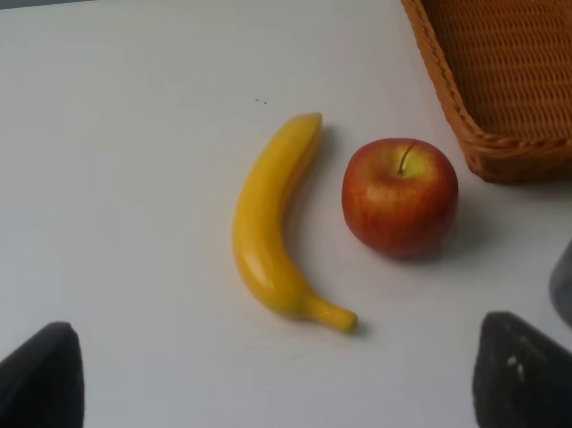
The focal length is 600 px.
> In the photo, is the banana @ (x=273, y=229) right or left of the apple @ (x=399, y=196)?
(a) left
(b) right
(a) left
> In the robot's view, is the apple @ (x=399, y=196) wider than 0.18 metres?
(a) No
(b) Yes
(a) No
